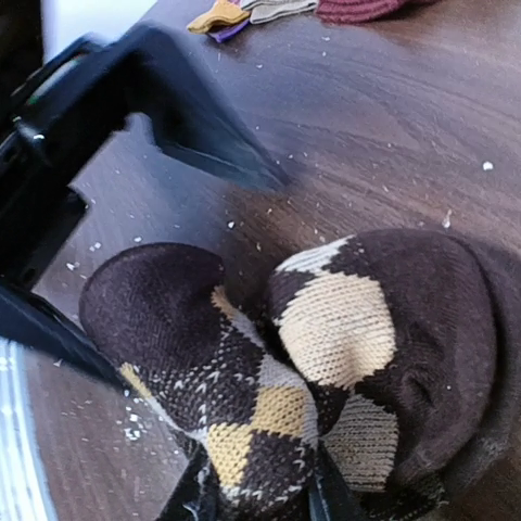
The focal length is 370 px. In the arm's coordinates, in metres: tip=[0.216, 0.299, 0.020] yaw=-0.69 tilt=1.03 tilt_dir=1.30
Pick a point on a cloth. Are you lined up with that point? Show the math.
Cloth: pixel (388, 357)
Spot straight below the gripper: (263, 455)
Gap right in the picture ≈ 0.038 m
Gap up in the picture ≈ 0.022 m
Picture right, in the arm's axes = (cos(yaw), sin(yaw)) = (cos(-0.69), sin(-0.69)) = (0.771, -0.637)
Picture up, in the arm's axes = (-sin(yaw), cos(yaw)) = (0.637, 0.771)
Move = gap right × picture right + gap up × picture up = 0.038 × (0.771, -0.637) + 0.022 × (0.637, 0.771) = (0.043, -0.007) m
Target = tip + move = (0.216, 0.299) + (0.043, -0.007) = (0.259, 0.292) m
Distance to move = √(0.043² + (-0.007)²) = 0.044 m
Lined up (within 0.02 m)? 0.044 ≥ 0.02, so no
